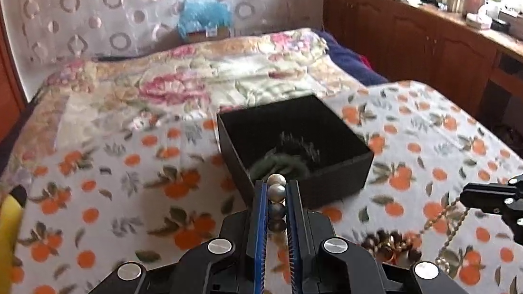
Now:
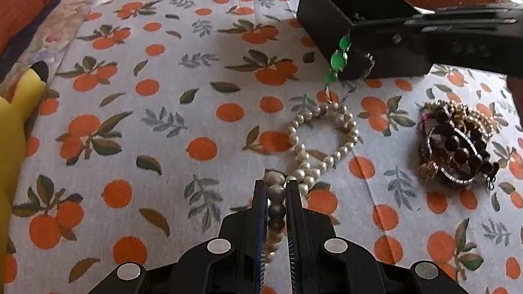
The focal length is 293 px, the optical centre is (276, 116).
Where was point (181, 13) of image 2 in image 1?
[112, 165]
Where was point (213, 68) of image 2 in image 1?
[137, 235]
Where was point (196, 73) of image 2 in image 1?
[123, 242]
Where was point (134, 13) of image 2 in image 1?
[74, 167]
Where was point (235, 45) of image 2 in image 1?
[158, 203]
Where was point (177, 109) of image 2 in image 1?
hidden
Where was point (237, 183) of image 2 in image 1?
out of view
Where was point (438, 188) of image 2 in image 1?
out of view
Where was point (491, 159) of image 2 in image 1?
hidden
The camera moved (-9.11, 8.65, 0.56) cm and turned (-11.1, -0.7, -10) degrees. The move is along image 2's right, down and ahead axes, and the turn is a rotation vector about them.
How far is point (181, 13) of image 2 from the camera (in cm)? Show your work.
Same point in image 1: (112, 165)
Lens distortion: too large to triangulate
Estimated depth ≈ 32.6 cm
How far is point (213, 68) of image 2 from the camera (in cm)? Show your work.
Same point in image 1: (137, 235)
Lens distortion: too large to triangulate
Estimated depth ≈ 26.2 cm
